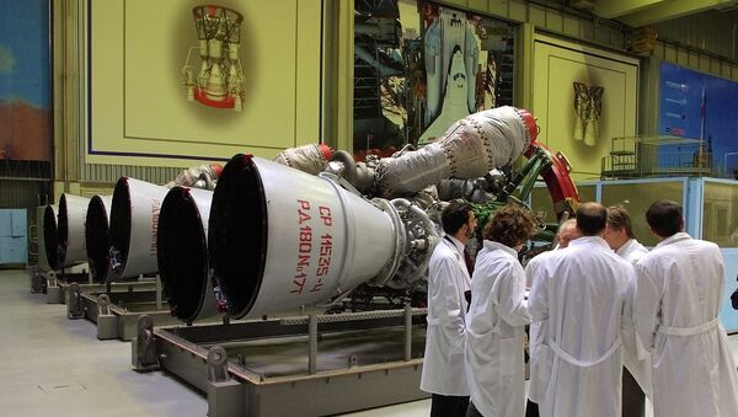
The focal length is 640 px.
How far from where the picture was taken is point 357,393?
445 centimetres

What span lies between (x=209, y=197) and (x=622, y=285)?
11.2 ft

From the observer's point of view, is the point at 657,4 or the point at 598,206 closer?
the point at 598,206

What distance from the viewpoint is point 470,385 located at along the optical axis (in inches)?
132

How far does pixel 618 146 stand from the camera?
72.1ft

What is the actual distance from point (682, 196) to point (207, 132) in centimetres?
979

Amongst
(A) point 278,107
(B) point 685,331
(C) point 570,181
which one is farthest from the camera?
(A) point 278,107

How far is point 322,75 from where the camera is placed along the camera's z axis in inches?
618

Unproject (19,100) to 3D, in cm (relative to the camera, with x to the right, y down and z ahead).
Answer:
(-709, -219, 1296)

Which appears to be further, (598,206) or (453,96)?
(453,96)

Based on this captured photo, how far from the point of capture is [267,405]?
3.99m

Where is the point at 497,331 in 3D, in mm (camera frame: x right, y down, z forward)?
(653, 624, 3248)

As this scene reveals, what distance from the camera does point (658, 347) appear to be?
309cm

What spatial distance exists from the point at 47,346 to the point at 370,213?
403 cm

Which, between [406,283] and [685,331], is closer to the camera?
[685,331]

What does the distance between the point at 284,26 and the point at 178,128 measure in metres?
3.65

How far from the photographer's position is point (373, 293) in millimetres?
5980

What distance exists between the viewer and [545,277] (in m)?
3.14

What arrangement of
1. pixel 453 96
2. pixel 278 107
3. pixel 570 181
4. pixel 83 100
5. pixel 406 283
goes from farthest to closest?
pixel 453 96, pixel 278 107, pixel 83 100, pixel 570 181, pixel 406 283

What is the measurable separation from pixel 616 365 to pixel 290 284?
1.98 m

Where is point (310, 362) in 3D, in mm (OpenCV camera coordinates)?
(-388, 1020, 4246)

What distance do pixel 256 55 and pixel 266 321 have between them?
32.6 ft

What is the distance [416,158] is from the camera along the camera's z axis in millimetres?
5820
